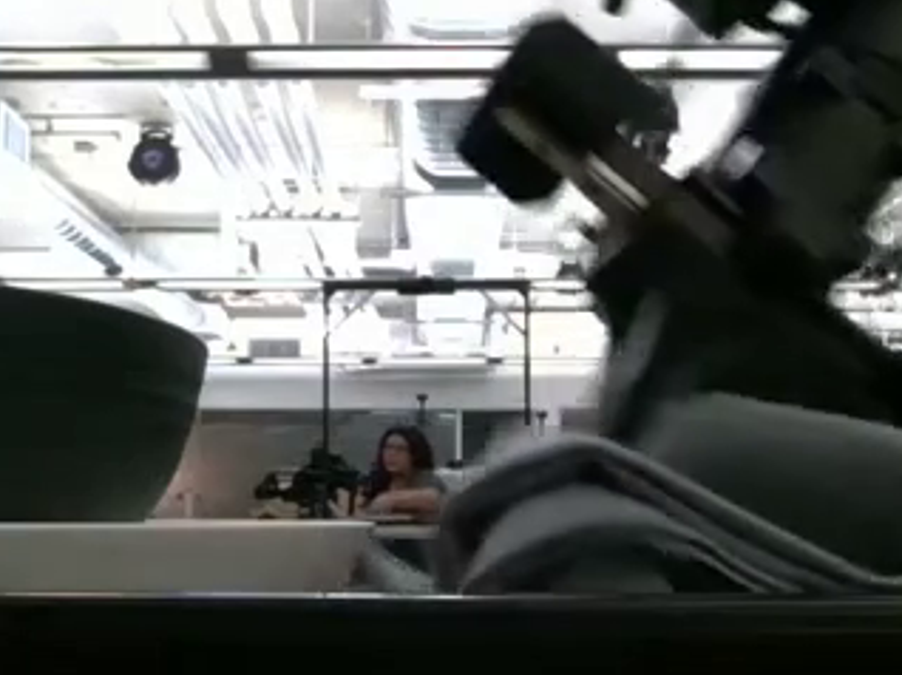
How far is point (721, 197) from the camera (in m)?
0.255
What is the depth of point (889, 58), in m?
0.273
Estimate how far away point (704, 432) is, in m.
0.251
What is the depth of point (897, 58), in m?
0.272
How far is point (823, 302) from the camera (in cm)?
26.5
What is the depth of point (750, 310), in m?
0.276
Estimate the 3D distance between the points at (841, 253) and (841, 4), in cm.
8.7
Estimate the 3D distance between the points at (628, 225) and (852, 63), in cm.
7.9
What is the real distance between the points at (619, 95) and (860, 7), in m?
0.097
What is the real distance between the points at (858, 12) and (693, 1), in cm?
5.0
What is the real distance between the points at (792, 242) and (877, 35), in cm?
6.7
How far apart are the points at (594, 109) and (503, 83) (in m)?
0.026
